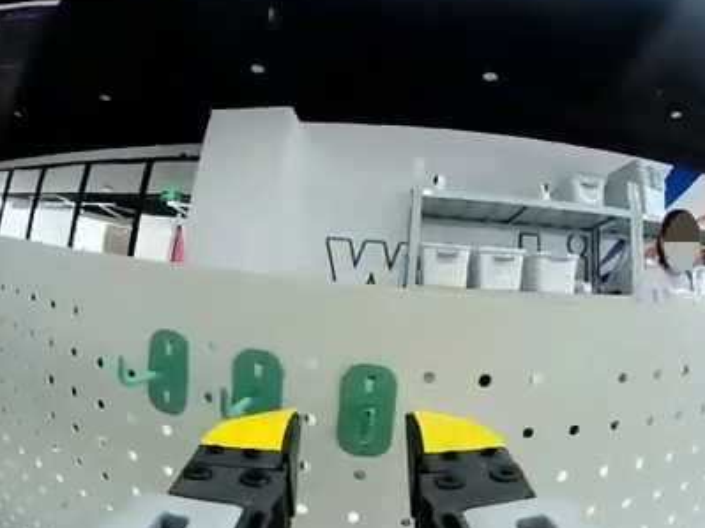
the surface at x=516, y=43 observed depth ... 1838 millimetres.
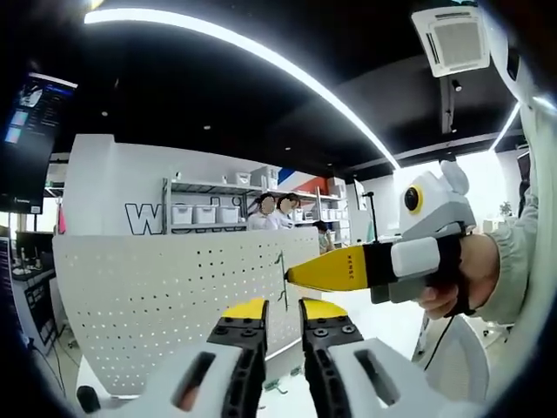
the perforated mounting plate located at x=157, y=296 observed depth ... 255 millimetres.
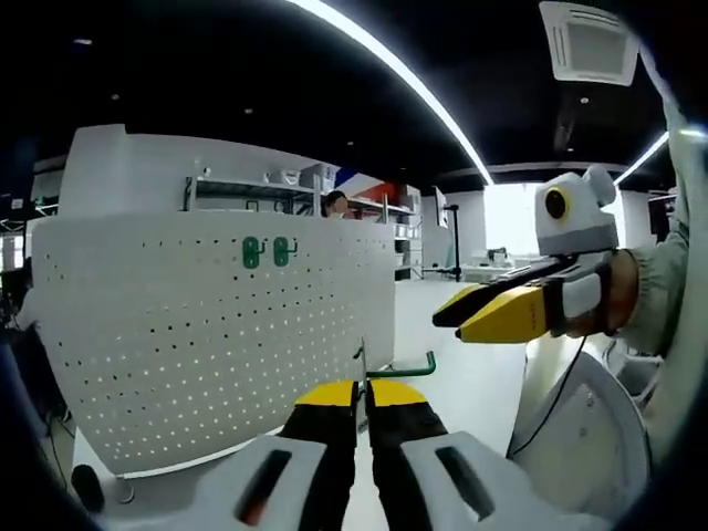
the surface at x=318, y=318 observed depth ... 400 millimetres.
